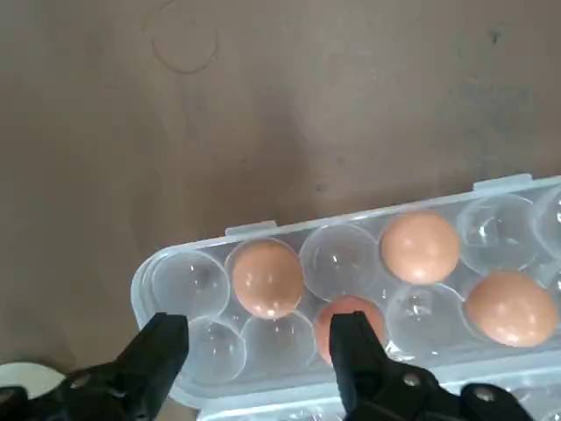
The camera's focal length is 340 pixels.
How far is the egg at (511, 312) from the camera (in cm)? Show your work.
Physical size ~ 4.1 cm
Edges: (490, 337), (536, 284)
Apparent size = sqrt((536 - 490)**2 + (337 - 284)**2) = 70 px
Distance from the camera = focal length * physical size / apparent size = 340 * 4.1 / 70 = 19.9 cm
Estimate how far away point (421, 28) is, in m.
0.202
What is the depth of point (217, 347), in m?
0.230
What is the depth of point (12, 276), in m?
0.247
